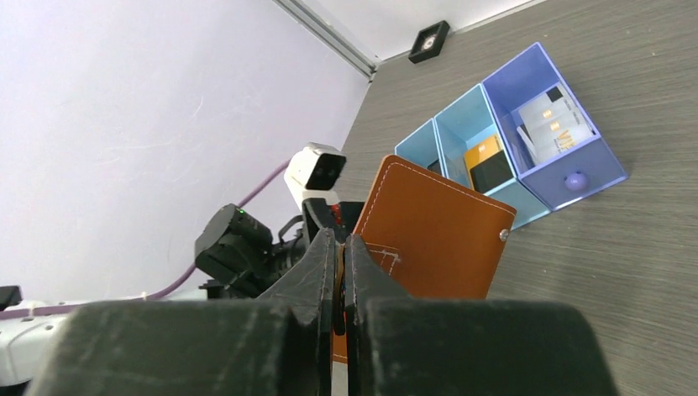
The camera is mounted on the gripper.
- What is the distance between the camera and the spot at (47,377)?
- 30 mm.
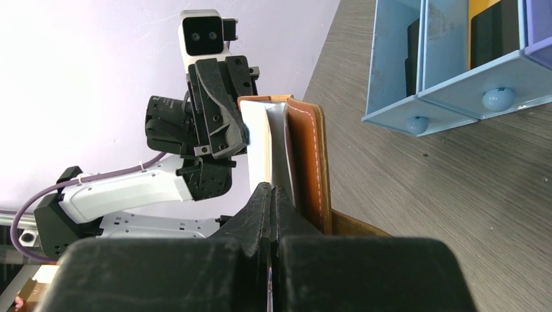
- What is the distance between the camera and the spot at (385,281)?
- 31 mm.
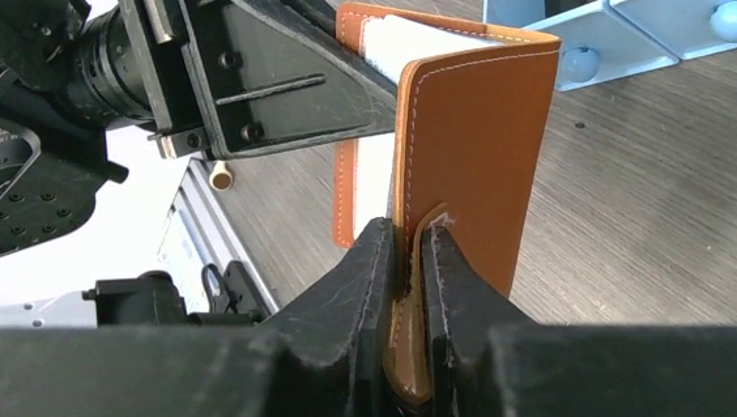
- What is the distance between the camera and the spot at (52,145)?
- 286 mm.
